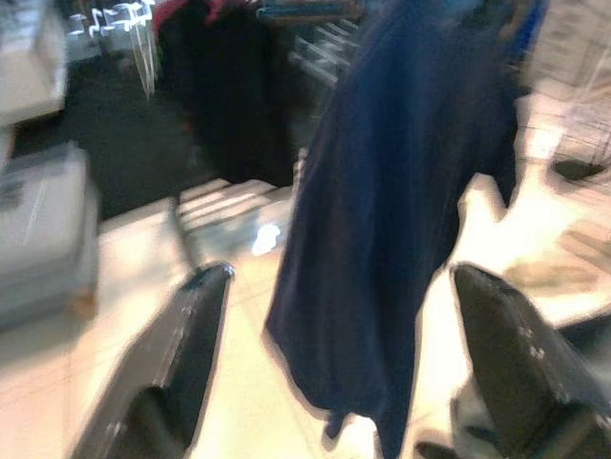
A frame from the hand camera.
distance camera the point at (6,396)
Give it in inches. 34.9 in.
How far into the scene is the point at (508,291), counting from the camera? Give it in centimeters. 8.6 cm.
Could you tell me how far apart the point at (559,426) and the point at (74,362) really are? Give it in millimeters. 1098 mm.
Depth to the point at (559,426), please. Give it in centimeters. 6.6 cm.
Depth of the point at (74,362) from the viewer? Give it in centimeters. 92.9 cm.
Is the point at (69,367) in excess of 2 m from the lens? No.
